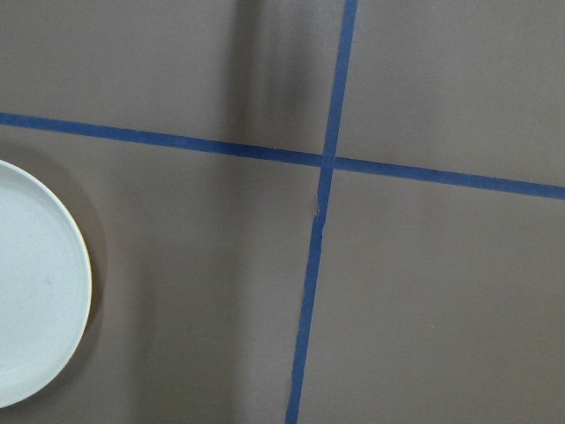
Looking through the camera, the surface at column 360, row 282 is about 33.7 cm away.
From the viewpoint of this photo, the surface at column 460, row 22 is 32.6 cm away.
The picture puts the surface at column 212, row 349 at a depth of 34.2 cm.
